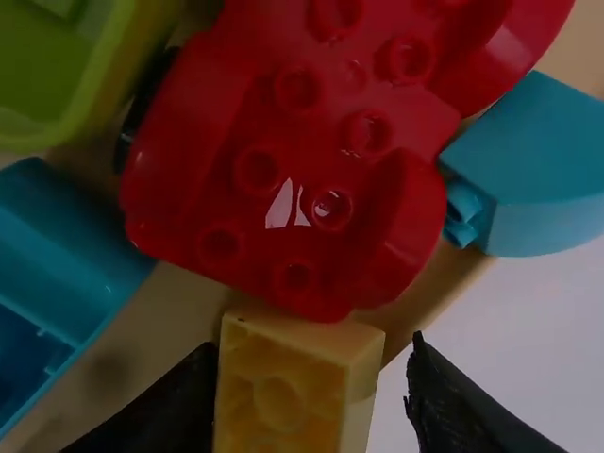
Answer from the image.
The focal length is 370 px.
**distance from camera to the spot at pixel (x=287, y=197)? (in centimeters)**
6.8

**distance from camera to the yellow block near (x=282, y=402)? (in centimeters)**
7.3

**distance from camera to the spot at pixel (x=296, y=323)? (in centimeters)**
7.7

